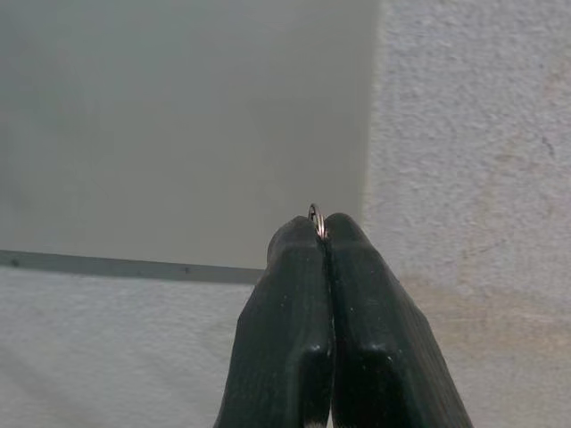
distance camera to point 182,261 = 139 millimeters
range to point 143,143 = 118 millimeters
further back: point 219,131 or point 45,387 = Point 45,387
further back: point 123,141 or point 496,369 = Point 496,369
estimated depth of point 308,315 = 60 millimeters
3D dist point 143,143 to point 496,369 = 161 millimeters
